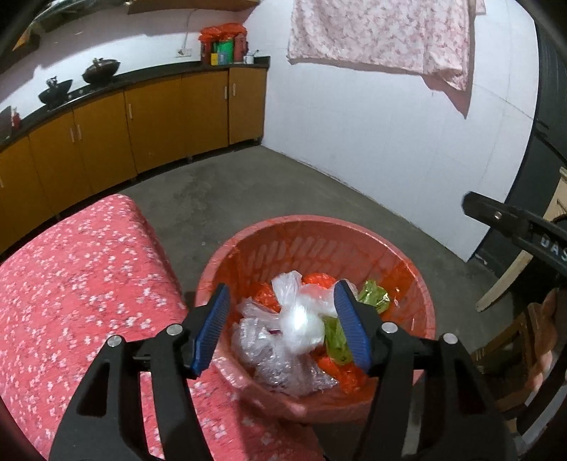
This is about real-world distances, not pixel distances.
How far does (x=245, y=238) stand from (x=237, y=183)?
1202 mm

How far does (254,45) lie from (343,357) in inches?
89.03

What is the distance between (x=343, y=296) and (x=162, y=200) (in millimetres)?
1380

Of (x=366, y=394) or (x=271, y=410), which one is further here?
(x=366, y=394)

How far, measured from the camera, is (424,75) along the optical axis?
2.440 ft

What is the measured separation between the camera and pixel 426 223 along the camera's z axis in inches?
44.38

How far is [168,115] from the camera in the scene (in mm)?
1238

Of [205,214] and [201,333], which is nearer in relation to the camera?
[201,333]

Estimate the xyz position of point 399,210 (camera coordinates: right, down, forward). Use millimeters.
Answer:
(739, -126, 1250)

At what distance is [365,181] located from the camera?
4.463ft

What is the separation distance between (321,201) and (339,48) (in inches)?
40.82

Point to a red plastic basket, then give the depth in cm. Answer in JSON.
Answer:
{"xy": [407, 262], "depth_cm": 27.3}

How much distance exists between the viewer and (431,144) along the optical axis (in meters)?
0.91

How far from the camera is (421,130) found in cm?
92.3

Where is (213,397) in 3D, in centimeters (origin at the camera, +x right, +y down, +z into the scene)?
(-5.8, 13.8, 13.5)

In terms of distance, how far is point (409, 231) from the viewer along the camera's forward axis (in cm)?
115.0

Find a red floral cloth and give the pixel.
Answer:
(71,283)

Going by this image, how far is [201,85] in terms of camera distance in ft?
4.14

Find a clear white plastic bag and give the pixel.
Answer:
[301, 319]

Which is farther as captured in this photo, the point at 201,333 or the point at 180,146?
the point at 180,146
